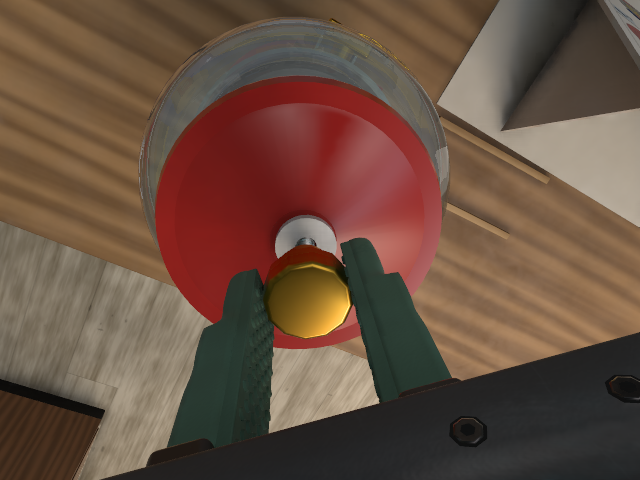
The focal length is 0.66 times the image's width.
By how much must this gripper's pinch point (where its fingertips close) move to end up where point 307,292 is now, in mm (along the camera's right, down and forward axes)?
(1, 3, -16)

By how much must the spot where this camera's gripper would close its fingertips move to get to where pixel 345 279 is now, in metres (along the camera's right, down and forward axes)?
(0.013, -0.001, -0.015)

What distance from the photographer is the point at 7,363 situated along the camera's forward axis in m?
1.472

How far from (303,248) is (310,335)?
2.9 cm

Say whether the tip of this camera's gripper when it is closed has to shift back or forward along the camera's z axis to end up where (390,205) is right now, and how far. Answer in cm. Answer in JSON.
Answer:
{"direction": "forward", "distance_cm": 3.4}

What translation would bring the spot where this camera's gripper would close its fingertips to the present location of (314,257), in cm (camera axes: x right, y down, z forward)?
(0.3, -0.8, -1.6)

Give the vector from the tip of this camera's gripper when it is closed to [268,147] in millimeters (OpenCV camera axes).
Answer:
(-16, -51, 20)

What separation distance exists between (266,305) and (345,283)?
0.087 feet

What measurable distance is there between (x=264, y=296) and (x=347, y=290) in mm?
27

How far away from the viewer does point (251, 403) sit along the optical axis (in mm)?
100

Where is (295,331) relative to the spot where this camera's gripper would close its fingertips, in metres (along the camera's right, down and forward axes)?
(-0.003, 0.017, -0.010)

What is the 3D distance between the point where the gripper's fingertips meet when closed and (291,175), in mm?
47

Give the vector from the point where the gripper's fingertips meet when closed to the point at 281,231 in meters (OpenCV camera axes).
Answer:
(-0.011, -0.017, 0.024)

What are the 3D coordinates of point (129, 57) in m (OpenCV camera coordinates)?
(-0.193, -0.185, 0.431)

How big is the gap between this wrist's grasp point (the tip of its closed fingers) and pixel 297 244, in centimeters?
2.6

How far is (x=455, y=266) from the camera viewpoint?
555 millimetres

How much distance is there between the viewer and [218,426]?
0.284 ft

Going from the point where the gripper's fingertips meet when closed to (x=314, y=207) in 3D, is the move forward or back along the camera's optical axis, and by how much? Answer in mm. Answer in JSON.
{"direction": "forward", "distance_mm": 26}

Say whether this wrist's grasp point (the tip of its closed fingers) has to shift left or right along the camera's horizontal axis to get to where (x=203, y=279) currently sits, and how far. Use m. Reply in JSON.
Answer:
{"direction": "left", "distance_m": 0.049}

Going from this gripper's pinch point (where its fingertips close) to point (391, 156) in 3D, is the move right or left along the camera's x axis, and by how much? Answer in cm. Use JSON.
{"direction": "right", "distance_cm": 3.5}
